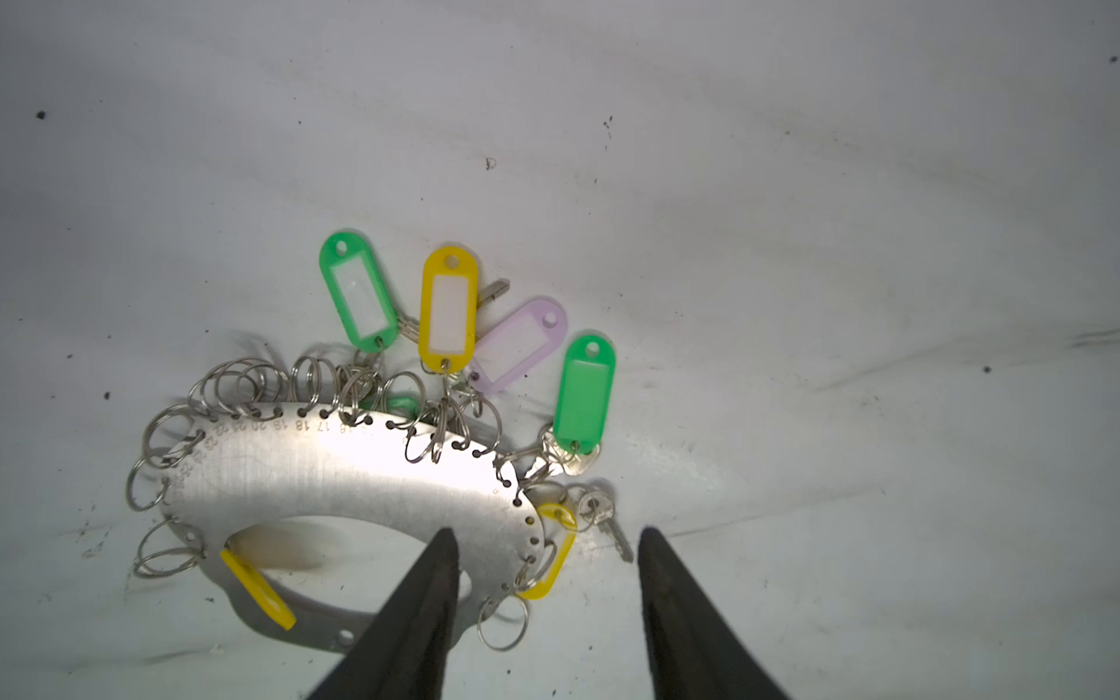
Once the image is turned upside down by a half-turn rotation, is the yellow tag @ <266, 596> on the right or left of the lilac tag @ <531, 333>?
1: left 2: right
2
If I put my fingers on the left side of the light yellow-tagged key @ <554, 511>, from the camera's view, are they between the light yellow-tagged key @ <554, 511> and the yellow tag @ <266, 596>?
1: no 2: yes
2
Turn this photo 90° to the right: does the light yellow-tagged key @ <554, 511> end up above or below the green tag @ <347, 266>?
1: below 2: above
1
